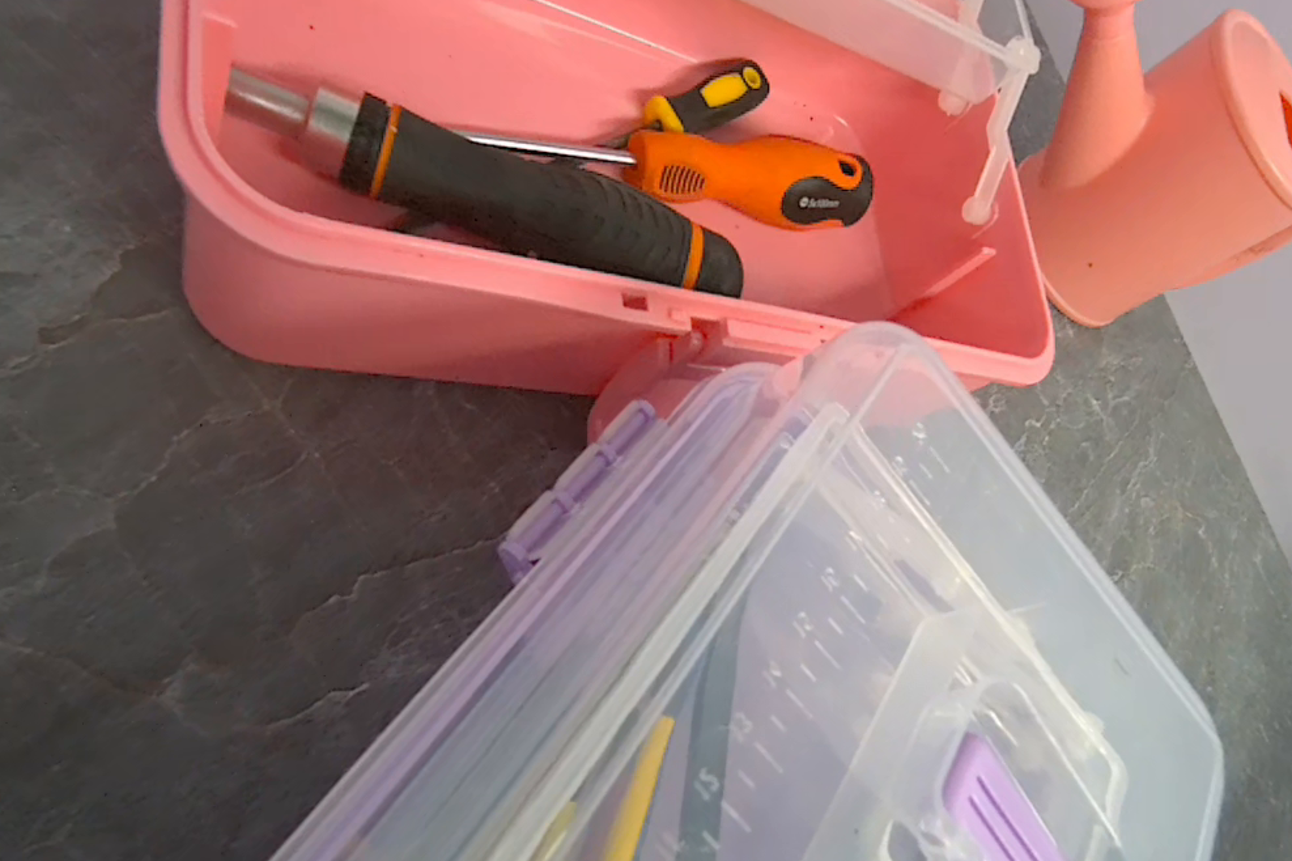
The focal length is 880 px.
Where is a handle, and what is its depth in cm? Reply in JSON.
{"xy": [551, 211], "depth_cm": 25.3}
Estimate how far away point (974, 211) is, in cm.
32.9
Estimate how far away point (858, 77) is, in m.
0.36
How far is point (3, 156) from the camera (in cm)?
20.3
